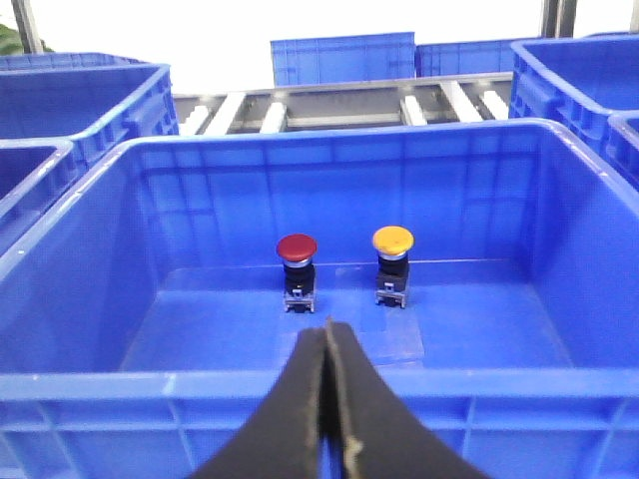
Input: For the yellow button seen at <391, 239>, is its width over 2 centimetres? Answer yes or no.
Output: Yes
